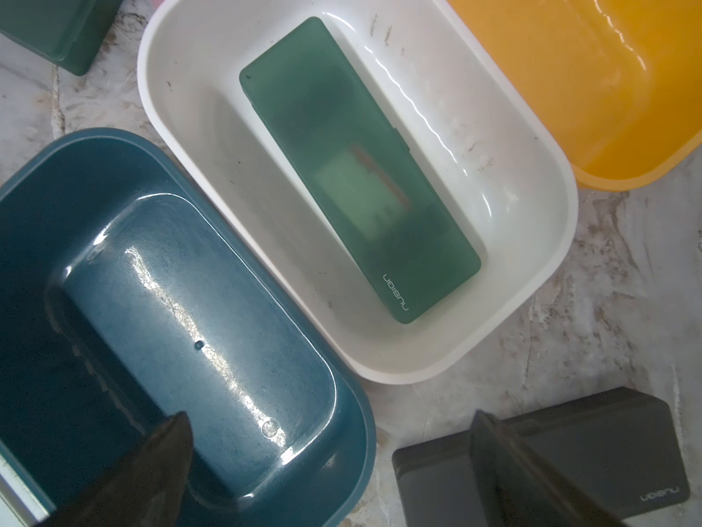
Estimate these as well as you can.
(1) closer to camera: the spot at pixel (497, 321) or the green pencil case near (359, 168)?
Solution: the spot at pixel (497, 321)
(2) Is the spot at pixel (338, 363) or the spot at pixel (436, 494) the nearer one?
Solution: the spot at pixel (338, 363)
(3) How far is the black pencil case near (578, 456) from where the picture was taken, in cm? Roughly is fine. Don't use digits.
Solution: twenty-two centimetres
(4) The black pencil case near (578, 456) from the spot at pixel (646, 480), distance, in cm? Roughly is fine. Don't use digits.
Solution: five centimetres
